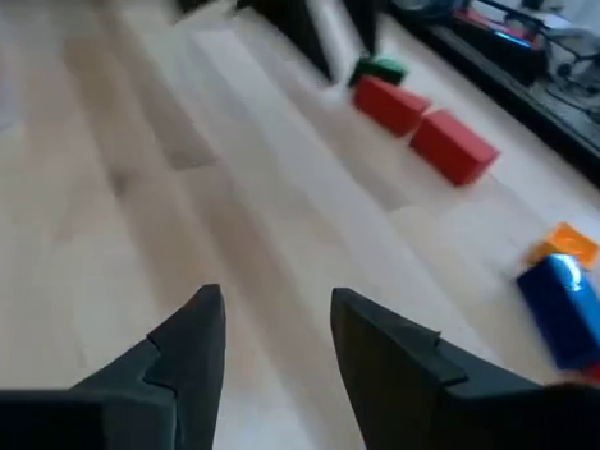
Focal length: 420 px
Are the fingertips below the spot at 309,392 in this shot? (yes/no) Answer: no
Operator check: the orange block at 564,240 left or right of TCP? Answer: right
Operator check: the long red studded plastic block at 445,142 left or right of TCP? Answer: right
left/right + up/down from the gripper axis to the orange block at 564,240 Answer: right: 21.5 cm; down: 5.2 cm
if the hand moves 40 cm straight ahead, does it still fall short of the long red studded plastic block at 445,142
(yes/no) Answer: no
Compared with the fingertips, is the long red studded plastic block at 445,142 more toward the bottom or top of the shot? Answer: top
